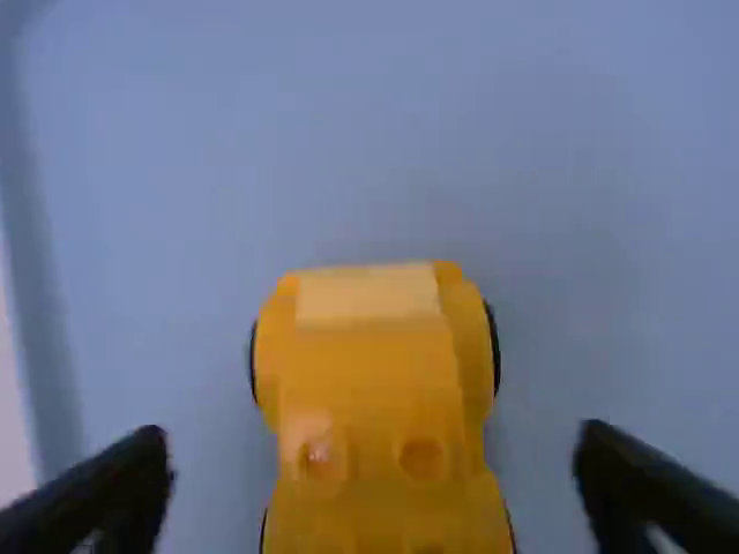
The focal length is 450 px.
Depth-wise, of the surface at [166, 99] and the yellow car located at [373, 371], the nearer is the yellow car located at [373, 371].
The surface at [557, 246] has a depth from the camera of 5.6 inches.
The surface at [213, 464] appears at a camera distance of 5.3 inches.
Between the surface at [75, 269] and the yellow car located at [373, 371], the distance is 4.7 inches.
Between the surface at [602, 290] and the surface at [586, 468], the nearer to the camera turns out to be the surface at [586, 468].
